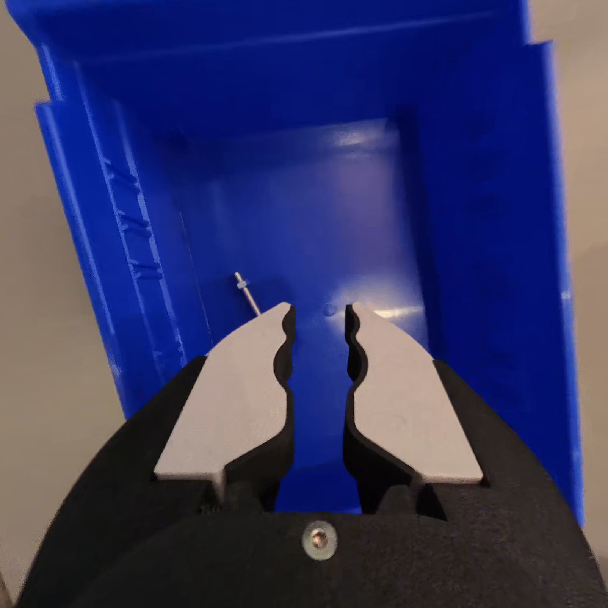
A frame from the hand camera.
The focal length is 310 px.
Q: Could you estimate how far the spot at <483, 251> is from the camera (millimeters)?
A: 189 mm
Q: What's the spatial distance between the spot at <475, 50> and the spot at <483, 251> (millimeters)?
A: 108 mm
Q: Report the depth value at the spot at <564, 272>. Answer in millimeters.
A: 142 mm
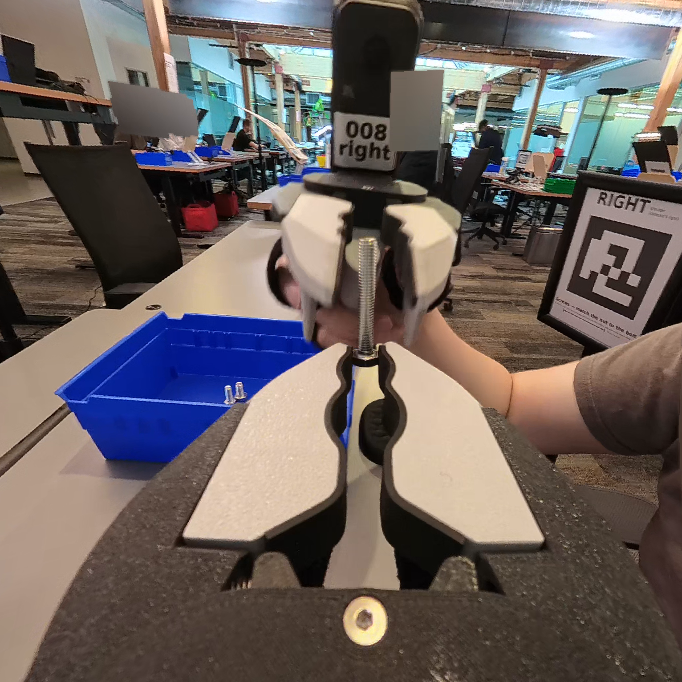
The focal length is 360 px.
Q: Could you estimate how far the spot at <355, 544> is from the camera (millimeters)?
A: 337 mm
Q: What's the spatial distance between the spot at <483, 218> and the spot at <355, 544> (millimeters)?
A: 4991 mm
Q: Report the depth value at the spot at <211, 522>. Answer in millimeters.
A: 65 mm
